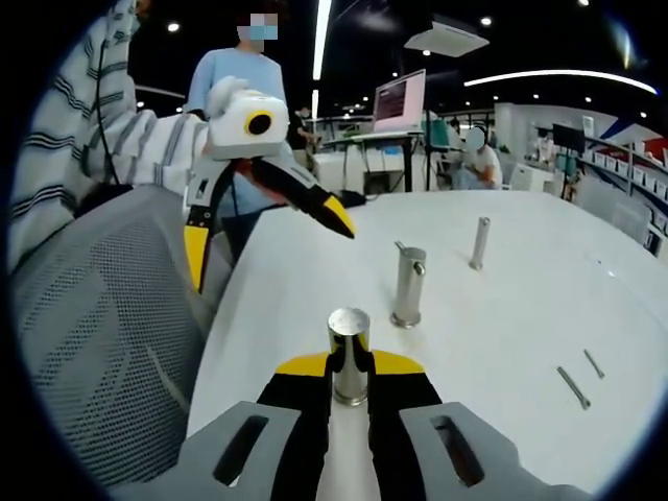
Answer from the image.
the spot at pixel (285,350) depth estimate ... 16 cm
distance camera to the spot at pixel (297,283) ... 24 cm
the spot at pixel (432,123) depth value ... 153 cm
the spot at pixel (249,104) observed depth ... 13 cm
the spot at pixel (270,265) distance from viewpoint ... 28 cm
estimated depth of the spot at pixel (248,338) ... 17 cm
